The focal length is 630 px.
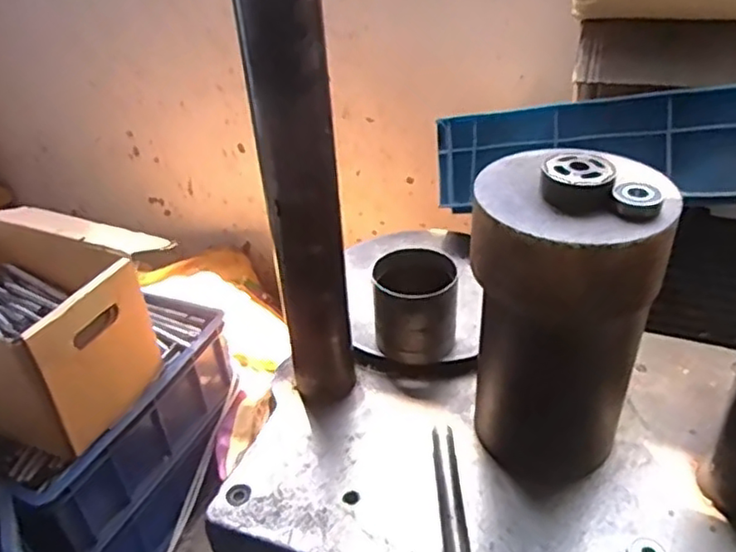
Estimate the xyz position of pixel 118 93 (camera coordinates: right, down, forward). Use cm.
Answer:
(-49.1, -35.9, 125.4)

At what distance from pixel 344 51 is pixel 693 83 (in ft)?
1.82

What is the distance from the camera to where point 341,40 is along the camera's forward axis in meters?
1.03

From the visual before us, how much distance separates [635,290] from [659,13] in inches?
15.88

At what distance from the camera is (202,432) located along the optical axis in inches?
39.67

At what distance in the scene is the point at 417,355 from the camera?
0.65m

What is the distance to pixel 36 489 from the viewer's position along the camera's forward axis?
0.78m

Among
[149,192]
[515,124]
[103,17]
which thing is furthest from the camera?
[149,192]

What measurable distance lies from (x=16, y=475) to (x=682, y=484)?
755 mm

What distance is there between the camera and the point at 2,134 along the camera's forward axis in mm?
1372

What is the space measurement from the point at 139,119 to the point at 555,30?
824mm

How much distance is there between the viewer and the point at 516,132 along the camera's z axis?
74.6 centimetres

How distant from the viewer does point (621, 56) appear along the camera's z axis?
2.339 feet

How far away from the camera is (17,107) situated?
1350 mm

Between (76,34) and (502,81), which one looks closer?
(502,81)

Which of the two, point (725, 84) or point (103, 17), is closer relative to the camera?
point (725, 84)

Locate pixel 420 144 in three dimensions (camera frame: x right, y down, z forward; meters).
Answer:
(0.092, -0.232, 1.110)

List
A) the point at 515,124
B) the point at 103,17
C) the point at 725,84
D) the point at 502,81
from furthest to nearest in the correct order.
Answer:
1. the point at 103,17
2. the point at 502,81
3. the point at 515,124
4. the point at 725,84

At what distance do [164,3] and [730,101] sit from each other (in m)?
0.92

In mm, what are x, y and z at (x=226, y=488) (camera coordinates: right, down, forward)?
(-127, 191, 565)

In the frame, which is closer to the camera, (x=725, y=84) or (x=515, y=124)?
(x=725, y=84)

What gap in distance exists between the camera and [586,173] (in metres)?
0.44

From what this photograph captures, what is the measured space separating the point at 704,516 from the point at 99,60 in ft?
4.08
